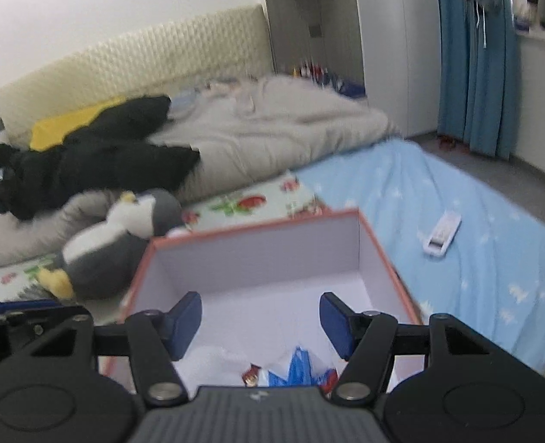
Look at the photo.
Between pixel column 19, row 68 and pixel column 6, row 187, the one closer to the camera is pixel column 6, row 187.
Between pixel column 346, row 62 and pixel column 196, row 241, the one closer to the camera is pixel column 196, row 241.
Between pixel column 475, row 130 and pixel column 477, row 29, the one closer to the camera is pixel column 477, row 29.
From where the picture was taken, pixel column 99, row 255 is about 47 cm away.
